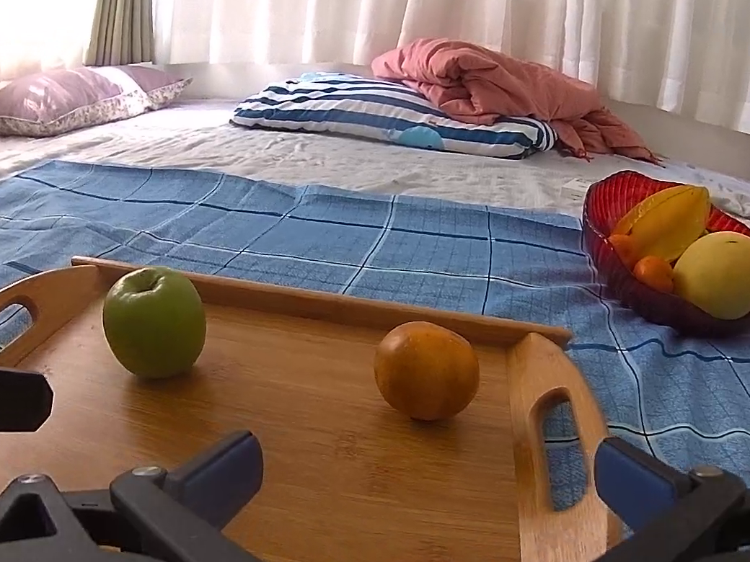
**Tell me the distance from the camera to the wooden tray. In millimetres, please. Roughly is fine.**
The wooden tray appears at a camera distance of 252 mm.

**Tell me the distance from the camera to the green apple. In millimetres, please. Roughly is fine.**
The green apple appears at a camera distance of 252 mm.

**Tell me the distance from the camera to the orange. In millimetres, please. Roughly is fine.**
The orange appears at a camera distance of 254 mm.

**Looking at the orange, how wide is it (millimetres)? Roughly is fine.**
Measured across, the orange comes to 54 mm.

